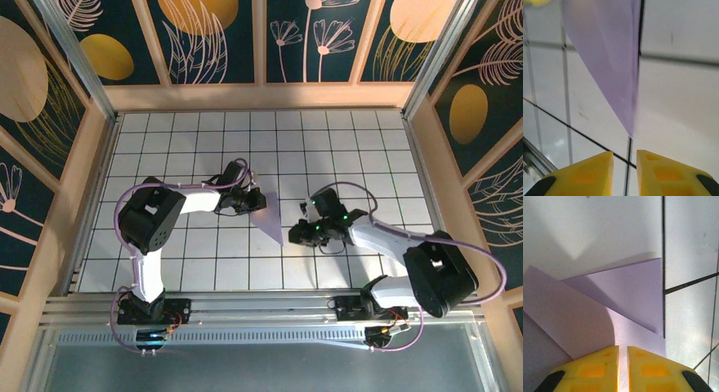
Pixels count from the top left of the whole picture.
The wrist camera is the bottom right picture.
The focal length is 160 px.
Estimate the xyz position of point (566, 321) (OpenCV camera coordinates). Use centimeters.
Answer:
(-2.5, 1.3, 7.4)

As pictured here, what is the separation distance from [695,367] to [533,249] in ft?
0.649

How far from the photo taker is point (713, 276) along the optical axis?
0.175 metres

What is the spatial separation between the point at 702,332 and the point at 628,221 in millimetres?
149

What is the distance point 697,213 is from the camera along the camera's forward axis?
0.133 metres

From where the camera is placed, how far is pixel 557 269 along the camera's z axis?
0.223ft

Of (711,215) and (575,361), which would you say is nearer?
(575,361)

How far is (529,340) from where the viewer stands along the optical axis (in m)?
0.065

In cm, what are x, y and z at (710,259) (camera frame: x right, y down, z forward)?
(9.1, -3.6, 16.4)

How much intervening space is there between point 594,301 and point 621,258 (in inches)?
1.09

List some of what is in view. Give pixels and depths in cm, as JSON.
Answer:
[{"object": "paper plane", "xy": [625, 294], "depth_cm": 9.5}]

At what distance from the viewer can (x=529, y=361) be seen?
0.217 ft

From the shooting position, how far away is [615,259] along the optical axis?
87 millimetres

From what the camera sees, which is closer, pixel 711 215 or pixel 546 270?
pixel 546 270

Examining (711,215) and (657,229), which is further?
(711,215)

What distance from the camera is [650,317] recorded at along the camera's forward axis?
114 mm

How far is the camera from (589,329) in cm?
8.3

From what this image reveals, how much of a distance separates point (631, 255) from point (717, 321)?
0.171m
